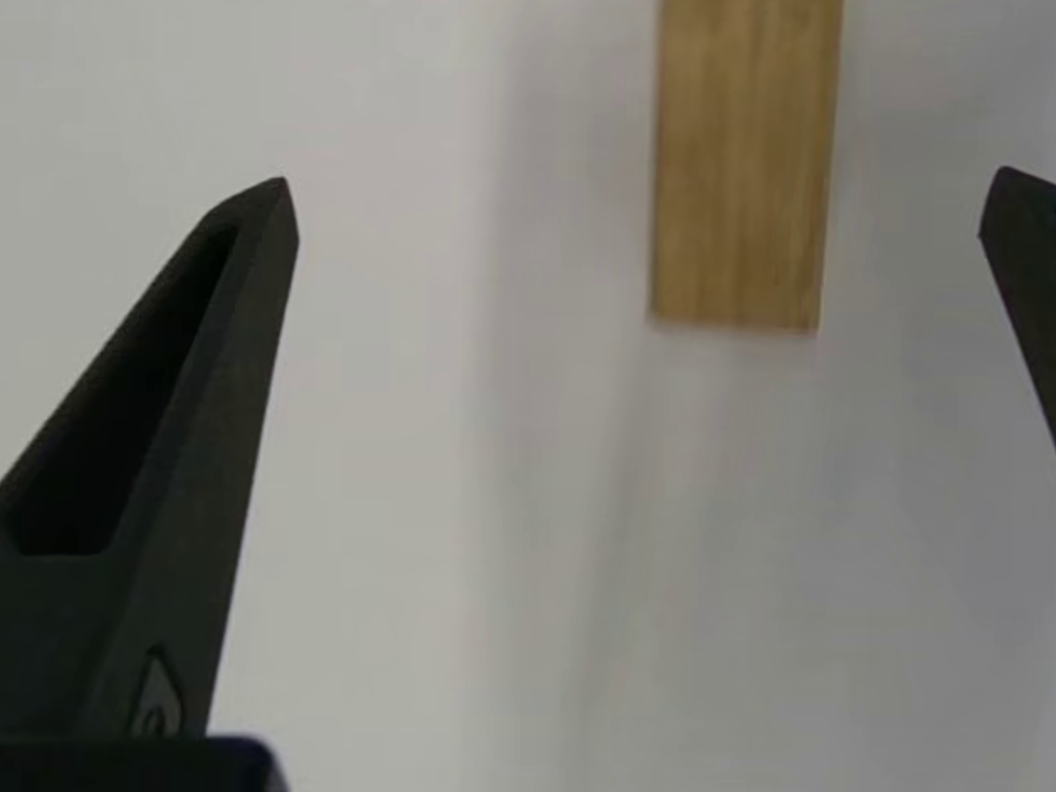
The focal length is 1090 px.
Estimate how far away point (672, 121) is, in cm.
17.5
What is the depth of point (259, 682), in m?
0.256
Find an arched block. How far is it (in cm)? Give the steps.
Location: (749, 150)
Edge pixels: (653, 144), (831, 156)
Size in pixels = sqrt((831 - 653)**2 + (156 - 144)**2) = 178 px
True size ~ 2.8 cm
Distance = focal length * true size / size in pixels = 1090 * 2.8 / 178 = 17.1 cm
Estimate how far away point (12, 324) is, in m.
0.240
